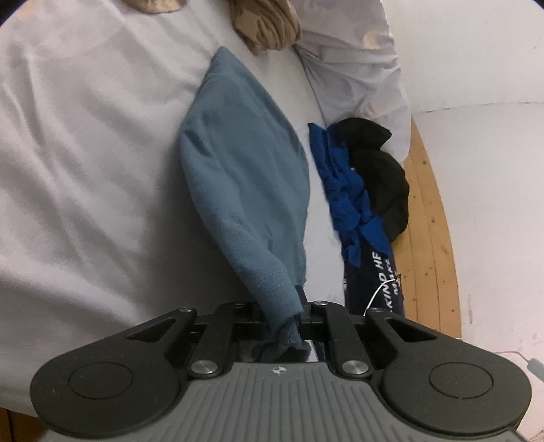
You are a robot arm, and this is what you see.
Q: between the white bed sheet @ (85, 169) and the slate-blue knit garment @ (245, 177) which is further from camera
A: slate-blue knit garment
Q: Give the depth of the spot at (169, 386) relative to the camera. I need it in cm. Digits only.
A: 5.0
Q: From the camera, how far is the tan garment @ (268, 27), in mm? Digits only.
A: 288
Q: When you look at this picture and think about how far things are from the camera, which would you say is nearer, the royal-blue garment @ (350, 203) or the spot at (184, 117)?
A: spot at (184, 117)
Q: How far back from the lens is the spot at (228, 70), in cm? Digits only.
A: 21.6
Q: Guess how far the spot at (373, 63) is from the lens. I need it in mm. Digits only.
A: 598
